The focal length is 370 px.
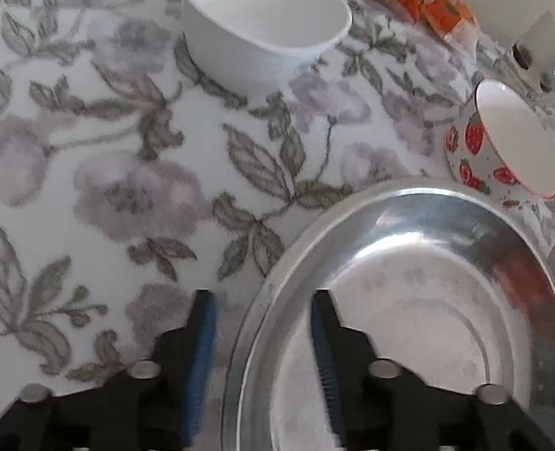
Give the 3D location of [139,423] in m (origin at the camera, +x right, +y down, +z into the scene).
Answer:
(-0.027, 0.041, 0.064)

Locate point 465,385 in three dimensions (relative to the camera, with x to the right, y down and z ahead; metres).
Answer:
(0.120, 0.103, 0.197)

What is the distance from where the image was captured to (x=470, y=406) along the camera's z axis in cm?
6.9

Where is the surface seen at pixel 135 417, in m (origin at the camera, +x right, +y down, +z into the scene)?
(-0.028, 0.039, 0.063)

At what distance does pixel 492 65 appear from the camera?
0.399 metres

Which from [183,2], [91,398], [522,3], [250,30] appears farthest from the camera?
[522,3]

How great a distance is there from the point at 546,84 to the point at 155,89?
1.473ft

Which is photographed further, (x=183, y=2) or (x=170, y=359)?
(x=183, y=2)

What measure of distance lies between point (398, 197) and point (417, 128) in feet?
0.481

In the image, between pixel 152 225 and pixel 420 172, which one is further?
pixel 420 172

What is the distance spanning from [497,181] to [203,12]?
9.21 inches

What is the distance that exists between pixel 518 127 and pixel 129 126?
331 mm

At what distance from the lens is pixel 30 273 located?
0.166m

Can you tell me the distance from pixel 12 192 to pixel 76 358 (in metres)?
0.103

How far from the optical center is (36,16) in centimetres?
21.6

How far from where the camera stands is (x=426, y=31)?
0.360 m

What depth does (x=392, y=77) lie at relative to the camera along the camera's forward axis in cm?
30.8

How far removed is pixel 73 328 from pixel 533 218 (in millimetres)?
400

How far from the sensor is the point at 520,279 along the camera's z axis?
0.679 feet

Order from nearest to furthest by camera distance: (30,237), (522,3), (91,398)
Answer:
(91,398), (30,237), (522,3)

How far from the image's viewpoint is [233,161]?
22.7cm

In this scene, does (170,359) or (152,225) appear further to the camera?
(152,225)

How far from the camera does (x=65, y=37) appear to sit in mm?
218
